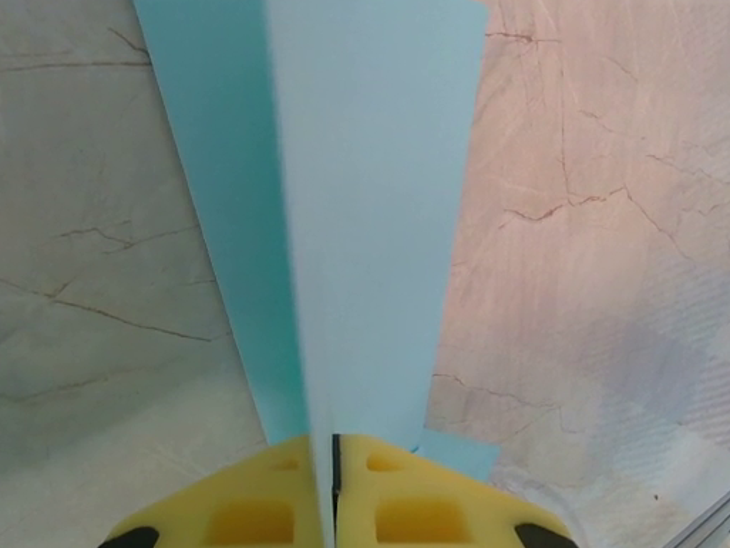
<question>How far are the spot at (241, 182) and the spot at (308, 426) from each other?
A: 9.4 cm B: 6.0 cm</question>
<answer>B</answer>
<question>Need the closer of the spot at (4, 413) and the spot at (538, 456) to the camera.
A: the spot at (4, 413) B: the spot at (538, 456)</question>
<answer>A</answer>
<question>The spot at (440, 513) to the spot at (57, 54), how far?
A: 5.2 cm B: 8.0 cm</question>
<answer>B</answer>
